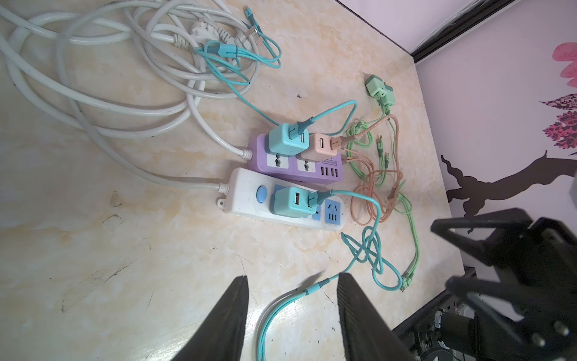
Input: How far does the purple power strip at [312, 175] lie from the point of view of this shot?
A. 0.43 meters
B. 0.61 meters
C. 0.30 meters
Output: C
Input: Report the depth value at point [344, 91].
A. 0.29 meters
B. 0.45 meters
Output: B
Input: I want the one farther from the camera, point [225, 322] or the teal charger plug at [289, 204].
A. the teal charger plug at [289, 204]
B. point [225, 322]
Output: A
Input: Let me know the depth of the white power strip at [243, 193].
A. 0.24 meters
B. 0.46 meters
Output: A
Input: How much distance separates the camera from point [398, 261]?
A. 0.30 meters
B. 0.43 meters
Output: B
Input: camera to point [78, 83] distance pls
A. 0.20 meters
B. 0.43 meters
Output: A
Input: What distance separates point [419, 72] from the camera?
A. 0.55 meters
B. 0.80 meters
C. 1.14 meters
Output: B
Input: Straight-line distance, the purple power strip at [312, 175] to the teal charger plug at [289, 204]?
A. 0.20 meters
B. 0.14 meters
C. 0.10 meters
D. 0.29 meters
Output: C
